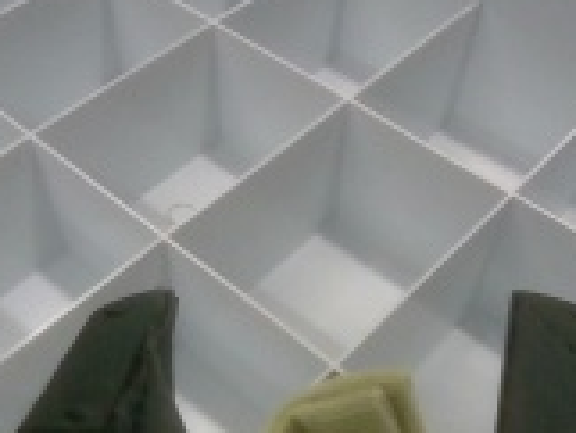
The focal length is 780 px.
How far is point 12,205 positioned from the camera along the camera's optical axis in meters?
0.251

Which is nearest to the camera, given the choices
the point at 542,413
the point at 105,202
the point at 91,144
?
the point at 542,413

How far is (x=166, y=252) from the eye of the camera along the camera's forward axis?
0.721ft

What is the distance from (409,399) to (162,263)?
86 millimetres

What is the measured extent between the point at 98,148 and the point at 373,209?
0.323 ft

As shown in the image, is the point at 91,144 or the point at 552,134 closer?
the point at 91,144

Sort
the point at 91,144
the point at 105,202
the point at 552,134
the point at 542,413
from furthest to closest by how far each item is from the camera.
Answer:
the point at 552,134 → the point at 91,144 → the point at 105,202 → the point at 542,413

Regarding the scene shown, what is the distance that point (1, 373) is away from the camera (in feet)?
0.634

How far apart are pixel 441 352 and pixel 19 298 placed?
0.146m

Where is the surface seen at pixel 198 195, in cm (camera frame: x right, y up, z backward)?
(-3.5, 0.8, -30.4)

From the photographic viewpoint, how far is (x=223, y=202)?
23.5cm

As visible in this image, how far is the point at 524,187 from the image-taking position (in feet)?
0.779

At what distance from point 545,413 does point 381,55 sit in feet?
0.858

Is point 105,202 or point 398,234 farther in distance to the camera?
point 398,234

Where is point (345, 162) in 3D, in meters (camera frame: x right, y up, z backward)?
(0.019, 0.018, -0.273)

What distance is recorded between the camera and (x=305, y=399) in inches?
6.89

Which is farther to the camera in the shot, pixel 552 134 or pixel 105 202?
pixel 552 134

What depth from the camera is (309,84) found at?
26.8 cm

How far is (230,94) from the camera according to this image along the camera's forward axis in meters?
0.298

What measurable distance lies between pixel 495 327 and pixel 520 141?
86mm

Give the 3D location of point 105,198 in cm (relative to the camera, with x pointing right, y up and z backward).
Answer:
(-5.4, 0.5, -23.1)

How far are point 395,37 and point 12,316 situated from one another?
0.609ft

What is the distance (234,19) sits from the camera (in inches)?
11.58
